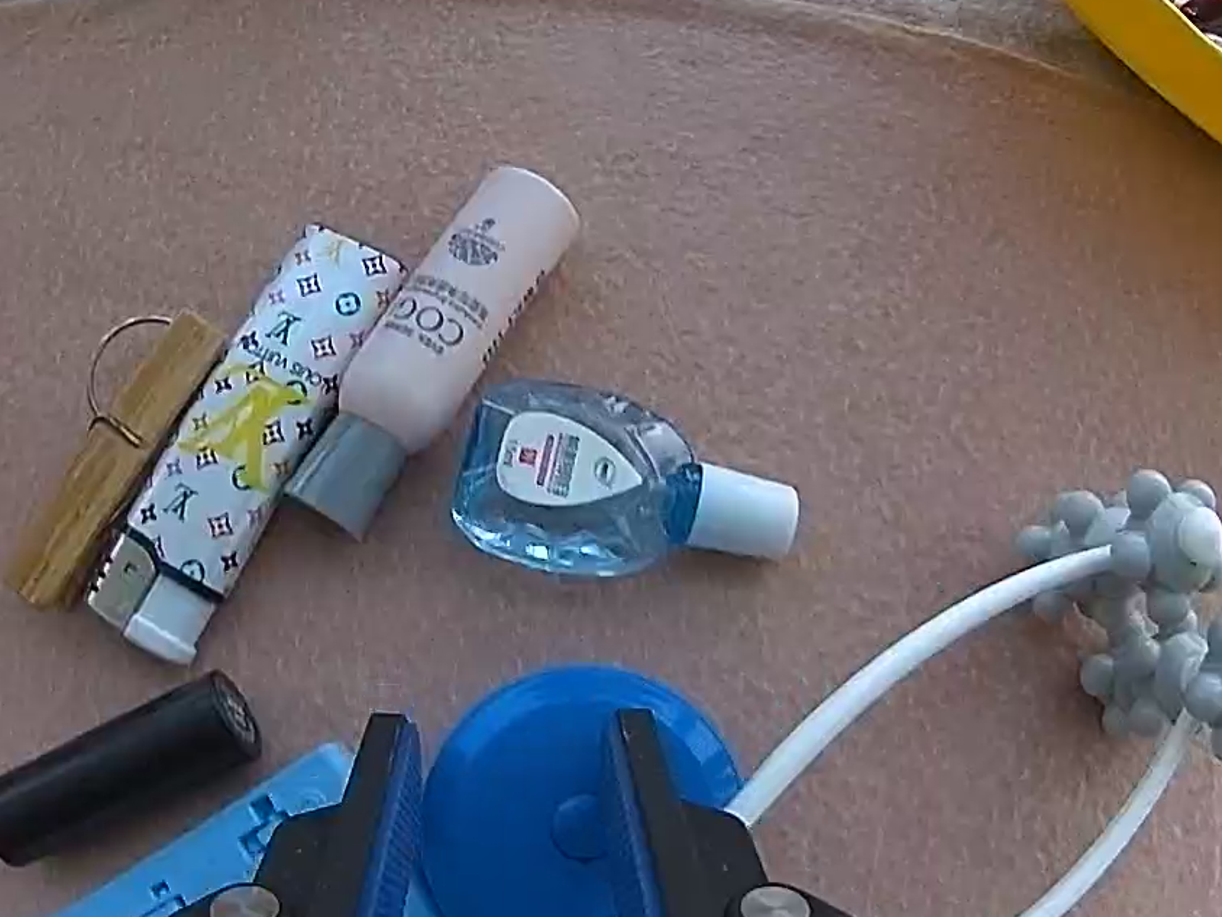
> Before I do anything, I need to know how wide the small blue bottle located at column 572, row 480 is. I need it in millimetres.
27 mm
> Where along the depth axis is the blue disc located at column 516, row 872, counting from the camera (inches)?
4.6 in
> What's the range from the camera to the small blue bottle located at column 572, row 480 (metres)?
0.138 m
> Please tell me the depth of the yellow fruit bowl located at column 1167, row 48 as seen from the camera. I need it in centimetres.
13.9 cm
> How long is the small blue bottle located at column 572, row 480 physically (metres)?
0.055 m
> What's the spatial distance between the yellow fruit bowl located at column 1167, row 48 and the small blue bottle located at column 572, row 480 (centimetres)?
16.8 cm
